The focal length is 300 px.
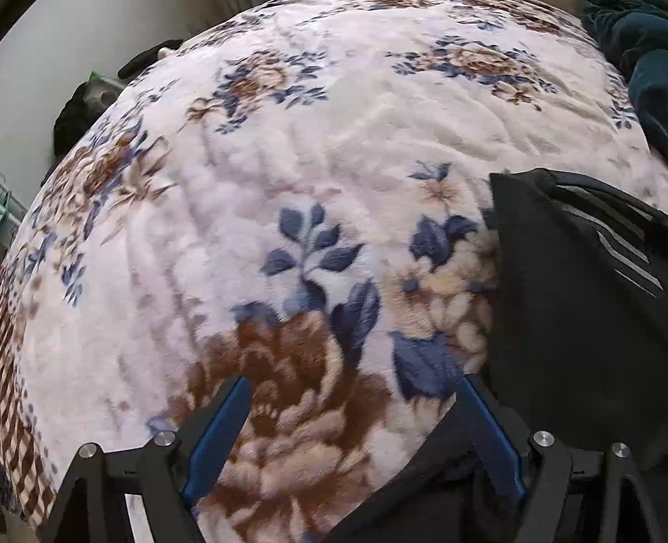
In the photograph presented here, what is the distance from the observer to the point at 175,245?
20.6 cm

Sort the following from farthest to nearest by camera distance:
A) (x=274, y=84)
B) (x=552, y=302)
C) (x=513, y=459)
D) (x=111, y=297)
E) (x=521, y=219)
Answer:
(x=274, y=84), (x=111, y=297), (x=521, y=219), (x=552, y=302), (x=513, y=459)

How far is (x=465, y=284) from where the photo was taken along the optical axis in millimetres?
165

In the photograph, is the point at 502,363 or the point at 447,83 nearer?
the point at 502,363

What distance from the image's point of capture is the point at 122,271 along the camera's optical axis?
0.204 m

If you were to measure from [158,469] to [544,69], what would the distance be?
1.664ft

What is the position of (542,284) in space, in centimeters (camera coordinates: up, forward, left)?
(-0.5, 13.5, -11.3)

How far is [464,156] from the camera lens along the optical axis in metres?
0.211

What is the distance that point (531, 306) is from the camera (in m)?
0.135

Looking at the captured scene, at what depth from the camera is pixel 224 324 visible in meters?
0.171

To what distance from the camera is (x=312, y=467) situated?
12.8 centimetres

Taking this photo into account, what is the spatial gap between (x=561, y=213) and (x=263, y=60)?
1.318 feet

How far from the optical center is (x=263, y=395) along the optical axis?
15.0cm

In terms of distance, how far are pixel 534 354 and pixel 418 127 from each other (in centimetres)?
20.2

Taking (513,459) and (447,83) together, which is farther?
(447,83)

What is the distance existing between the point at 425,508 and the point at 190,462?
119 millimetres

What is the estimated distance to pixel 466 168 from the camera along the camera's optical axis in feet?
0.672

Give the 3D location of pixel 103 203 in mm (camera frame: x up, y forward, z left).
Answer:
(79, 253, 254)

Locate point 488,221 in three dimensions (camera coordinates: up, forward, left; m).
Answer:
(0.035, 0.182, -0.104)

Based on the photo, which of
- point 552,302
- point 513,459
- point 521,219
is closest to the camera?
point 513,459

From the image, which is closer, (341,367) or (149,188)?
(341,367)

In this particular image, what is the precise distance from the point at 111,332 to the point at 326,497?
19.1 cm

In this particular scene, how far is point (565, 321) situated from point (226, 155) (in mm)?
280
